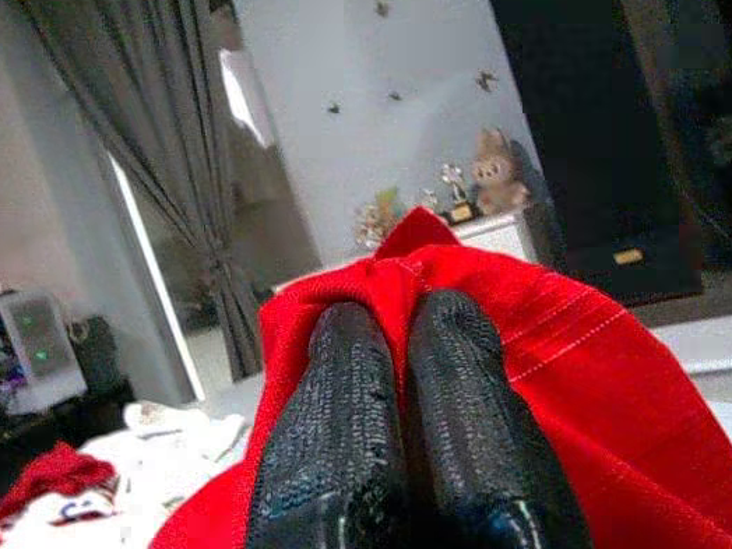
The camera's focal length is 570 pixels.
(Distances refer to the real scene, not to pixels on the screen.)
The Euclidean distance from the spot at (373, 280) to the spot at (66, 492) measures 33.3 in.
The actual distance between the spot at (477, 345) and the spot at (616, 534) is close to 1.7 in.
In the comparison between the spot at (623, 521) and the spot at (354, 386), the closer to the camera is the spot at (354, 386).
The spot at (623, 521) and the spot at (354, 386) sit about 2.2 in from each other.
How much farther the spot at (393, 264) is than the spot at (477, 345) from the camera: 1.1 in.
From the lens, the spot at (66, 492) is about 30.0 in away.
